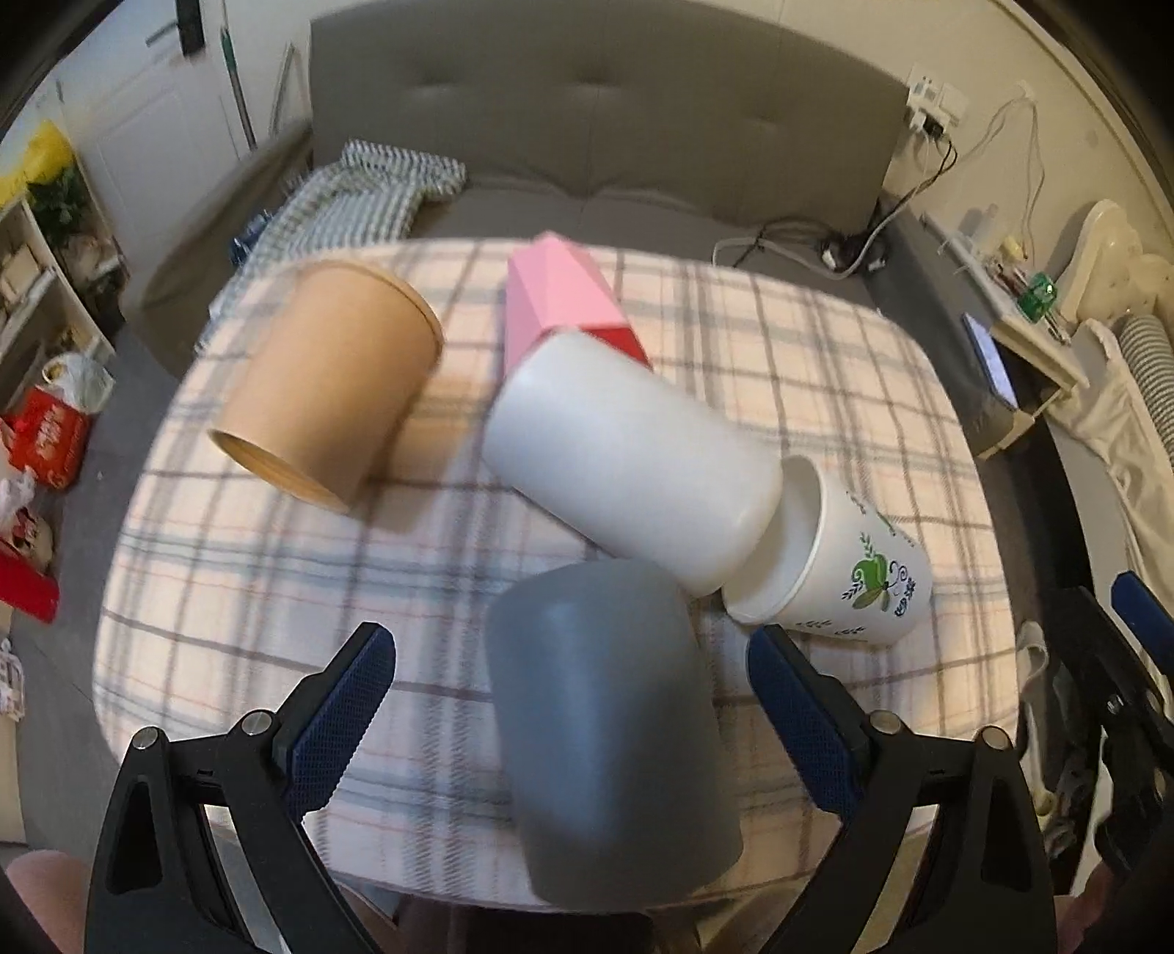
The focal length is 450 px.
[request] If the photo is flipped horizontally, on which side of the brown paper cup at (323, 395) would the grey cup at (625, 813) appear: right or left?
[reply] Left
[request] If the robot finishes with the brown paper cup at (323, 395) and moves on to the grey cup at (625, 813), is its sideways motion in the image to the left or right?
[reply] Right
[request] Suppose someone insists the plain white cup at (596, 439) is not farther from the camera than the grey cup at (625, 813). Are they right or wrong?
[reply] Wrong
